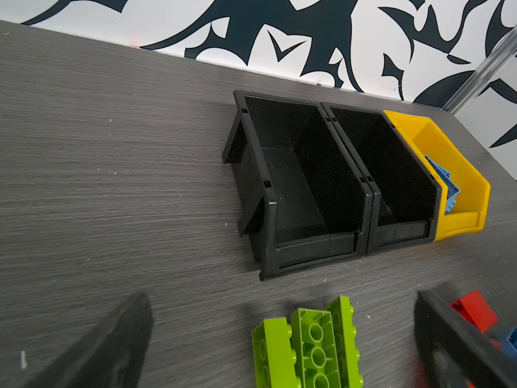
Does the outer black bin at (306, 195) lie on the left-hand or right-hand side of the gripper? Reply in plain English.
From what I can see, right.
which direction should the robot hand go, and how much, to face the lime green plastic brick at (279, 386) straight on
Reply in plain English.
Move the gripper 0.001 m right and 0.125 m down.
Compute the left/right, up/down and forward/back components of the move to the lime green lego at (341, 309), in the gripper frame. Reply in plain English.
The hand-frame displacement from the fingertips to the lime green lego at (341, 309) is 0.056 m right, 0.131 m down and 0.093 m forward.
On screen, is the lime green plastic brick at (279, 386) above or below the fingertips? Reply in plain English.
In the image, the lime green plastic brick at (279, 386) is below the fingertips.
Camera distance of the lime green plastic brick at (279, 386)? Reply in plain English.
Maybe 0.183 m.
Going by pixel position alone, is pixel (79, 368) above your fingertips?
No.
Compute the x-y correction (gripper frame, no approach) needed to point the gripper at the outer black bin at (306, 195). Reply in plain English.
The in-plane displacement from the gripper axis to the outer black bin at (306, 195) amounts to 0.038 m right and 0.116 m down.
